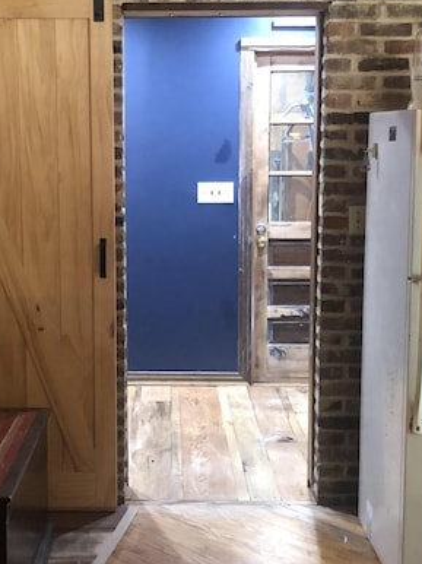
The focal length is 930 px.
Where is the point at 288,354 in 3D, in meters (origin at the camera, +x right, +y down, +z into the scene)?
(0.46, 0.43, 5.63)

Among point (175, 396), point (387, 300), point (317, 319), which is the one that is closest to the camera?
point (387, 300)

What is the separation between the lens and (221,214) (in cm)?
545

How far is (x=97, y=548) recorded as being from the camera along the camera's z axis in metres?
3.33

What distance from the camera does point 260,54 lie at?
17.4 feet

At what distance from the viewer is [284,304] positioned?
5.64 metres

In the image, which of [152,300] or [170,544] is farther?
[152,300]

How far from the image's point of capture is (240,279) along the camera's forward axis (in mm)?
5496

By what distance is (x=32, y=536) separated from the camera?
303 centimetres

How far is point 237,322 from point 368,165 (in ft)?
7.29

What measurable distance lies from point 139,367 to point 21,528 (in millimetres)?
2799

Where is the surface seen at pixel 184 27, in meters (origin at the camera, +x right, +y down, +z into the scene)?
(-0.15, -1.44, 5.26)

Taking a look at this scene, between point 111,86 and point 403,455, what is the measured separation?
1.67 m

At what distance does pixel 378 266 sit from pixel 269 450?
4.54 feet

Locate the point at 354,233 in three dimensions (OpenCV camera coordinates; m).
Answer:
(0.55, -0.19, 3.63)

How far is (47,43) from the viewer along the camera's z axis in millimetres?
3410

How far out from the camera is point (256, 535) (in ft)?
11.4

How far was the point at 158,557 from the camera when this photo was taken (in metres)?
3.27

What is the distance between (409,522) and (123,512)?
3.88 feet

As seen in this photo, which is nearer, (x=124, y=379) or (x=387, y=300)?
(x=387, y=300)

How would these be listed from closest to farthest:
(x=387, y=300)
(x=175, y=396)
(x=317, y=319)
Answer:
(x=387, y=300)
(x=317, y=319)
(x=175, y=396)

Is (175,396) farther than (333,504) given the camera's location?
Yes

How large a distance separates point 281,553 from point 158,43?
3.08m
